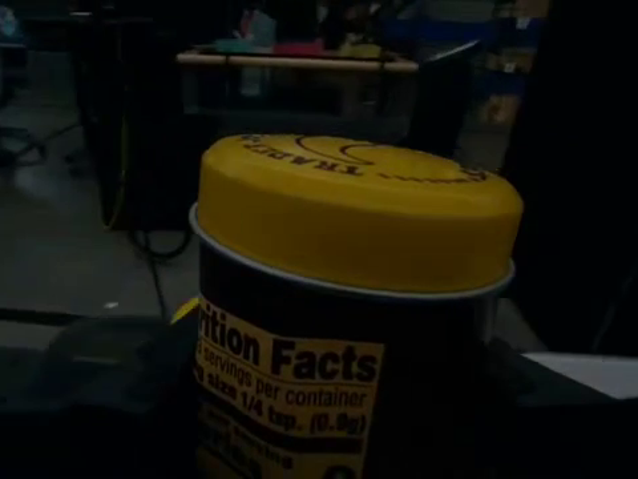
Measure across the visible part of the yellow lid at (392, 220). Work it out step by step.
Physical span ≈ 4.6 cm
Endpoints: (201, 187), (514, 241)
Apparent span = sqrt((514 - 201)^2 + (241 - 187)^2) = 318 px
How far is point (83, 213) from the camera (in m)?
2.600
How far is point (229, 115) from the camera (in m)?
2.560
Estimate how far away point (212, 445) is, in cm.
7.3
